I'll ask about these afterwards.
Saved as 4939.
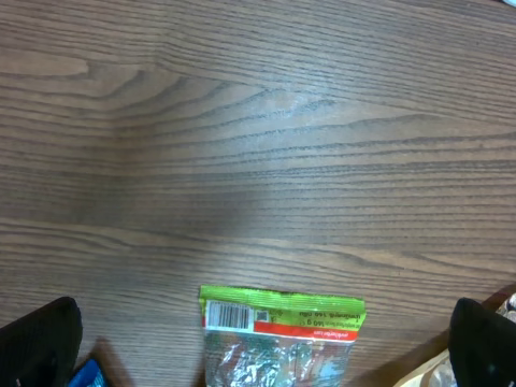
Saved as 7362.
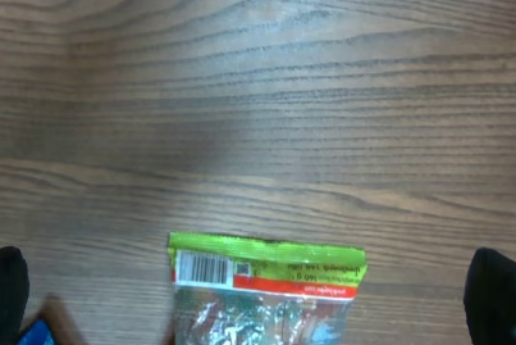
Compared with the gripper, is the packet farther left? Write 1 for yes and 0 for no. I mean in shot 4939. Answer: 0
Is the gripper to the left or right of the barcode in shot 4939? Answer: Right
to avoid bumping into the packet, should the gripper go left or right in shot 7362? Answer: Left
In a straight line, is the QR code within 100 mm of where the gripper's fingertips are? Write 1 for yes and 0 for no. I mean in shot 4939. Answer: 0
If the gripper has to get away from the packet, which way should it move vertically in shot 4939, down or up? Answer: Up
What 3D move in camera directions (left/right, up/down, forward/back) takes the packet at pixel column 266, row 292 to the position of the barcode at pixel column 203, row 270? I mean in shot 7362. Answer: Left: 41 mm / up: 14 mm / forward: 1 mm
